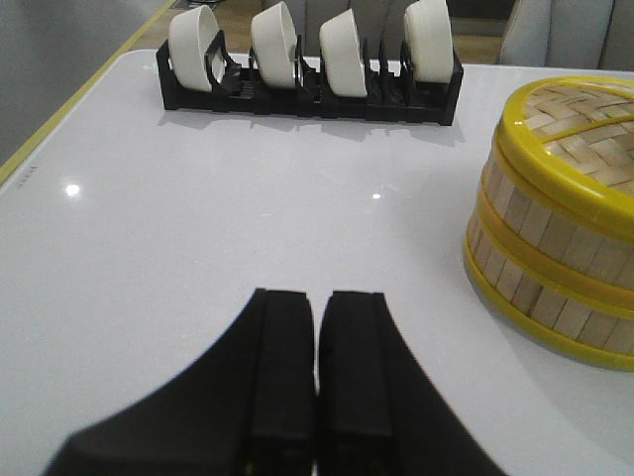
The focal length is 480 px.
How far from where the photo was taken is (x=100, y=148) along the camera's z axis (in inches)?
23.26

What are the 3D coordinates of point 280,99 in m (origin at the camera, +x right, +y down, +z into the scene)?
(-0.051, -0.159, 0.666)

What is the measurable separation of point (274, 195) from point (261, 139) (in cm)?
12.3

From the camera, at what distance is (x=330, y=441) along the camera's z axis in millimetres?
72

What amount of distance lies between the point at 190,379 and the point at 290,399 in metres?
0.016

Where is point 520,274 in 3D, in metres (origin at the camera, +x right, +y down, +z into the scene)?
(0.159, 0.046, 0.383)

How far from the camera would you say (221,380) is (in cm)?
7.8

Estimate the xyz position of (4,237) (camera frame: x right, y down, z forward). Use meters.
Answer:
(-0.297, 0.020, 0.464)

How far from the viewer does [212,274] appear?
43.7 centimetres

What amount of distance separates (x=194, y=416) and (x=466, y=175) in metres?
0.556

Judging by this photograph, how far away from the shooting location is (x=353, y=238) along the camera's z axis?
484 millimetres

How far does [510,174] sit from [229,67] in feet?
1.611

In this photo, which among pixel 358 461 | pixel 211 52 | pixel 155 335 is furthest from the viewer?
pixel 211 52

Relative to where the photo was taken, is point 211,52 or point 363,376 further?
point 211,52

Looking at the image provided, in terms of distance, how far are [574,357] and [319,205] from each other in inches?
10.69

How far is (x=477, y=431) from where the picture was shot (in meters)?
0.336

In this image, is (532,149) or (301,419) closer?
(301,419)

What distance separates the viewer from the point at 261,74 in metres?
0.662

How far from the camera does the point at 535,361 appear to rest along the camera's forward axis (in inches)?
14.98

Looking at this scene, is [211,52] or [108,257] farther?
[211,52]

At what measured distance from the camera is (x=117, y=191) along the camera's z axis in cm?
52.6

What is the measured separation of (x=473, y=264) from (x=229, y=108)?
15.71 inches

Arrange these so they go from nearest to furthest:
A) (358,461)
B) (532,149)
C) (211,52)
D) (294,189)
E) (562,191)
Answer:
(358,461)
(562,191)
(532,149)
(294,189)
(211,52)
